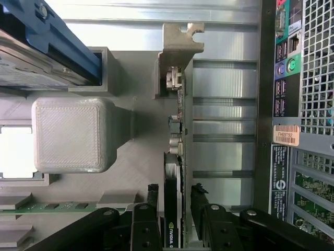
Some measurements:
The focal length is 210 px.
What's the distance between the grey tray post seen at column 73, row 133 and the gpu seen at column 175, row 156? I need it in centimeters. Around 8.6 cm, point to point.
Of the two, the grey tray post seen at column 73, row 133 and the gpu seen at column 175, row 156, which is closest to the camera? I'd say the grey tray post.
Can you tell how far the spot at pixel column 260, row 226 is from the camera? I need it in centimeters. Around 9.0 cm.
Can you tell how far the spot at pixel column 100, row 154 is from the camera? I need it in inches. Maybe 3.0 in.
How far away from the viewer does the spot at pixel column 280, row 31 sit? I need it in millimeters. Approximately 193 mm.
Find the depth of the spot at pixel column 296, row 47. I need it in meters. About 0.173 m from the camera.
